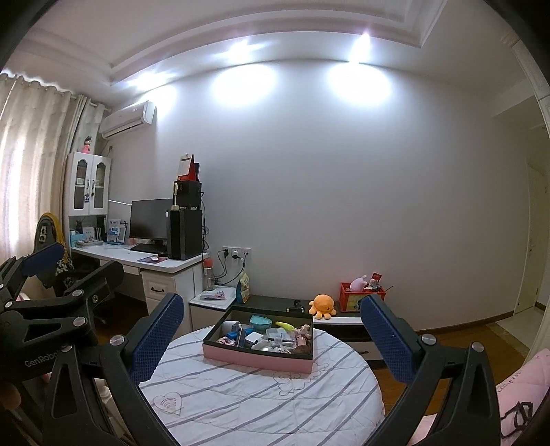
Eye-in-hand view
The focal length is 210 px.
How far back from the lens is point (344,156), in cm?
149.9cm.
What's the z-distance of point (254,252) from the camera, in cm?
167.8cm.
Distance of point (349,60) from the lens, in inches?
54.2in.
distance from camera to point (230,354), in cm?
46.0cm.
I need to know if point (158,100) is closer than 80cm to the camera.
No.
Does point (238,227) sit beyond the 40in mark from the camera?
Yes.
